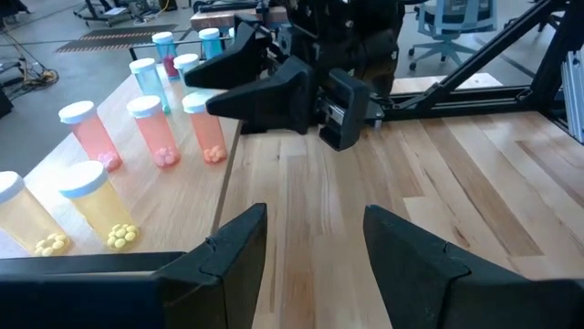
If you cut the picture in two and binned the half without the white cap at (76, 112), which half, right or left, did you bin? right
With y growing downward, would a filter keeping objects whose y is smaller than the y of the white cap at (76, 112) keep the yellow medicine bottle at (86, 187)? no
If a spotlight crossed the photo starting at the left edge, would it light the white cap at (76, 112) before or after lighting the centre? before
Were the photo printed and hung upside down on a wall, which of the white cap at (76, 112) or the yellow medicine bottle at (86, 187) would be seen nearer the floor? the white cap
